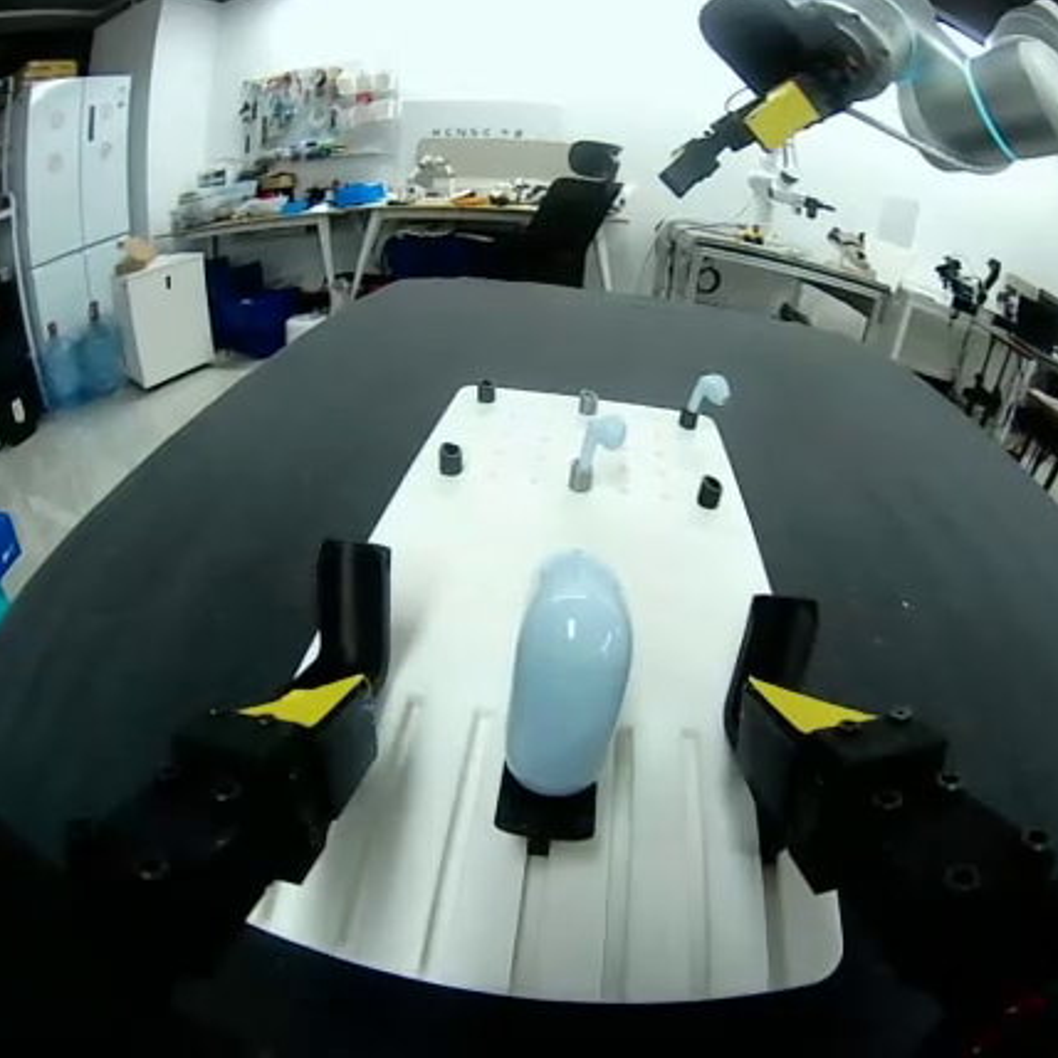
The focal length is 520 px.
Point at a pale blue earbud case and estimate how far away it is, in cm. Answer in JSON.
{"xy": [572, 663], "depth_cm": 9.0}
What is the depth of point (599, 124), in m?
2.37
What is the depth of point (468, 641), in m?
0.16
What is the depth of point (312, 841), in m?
0.07
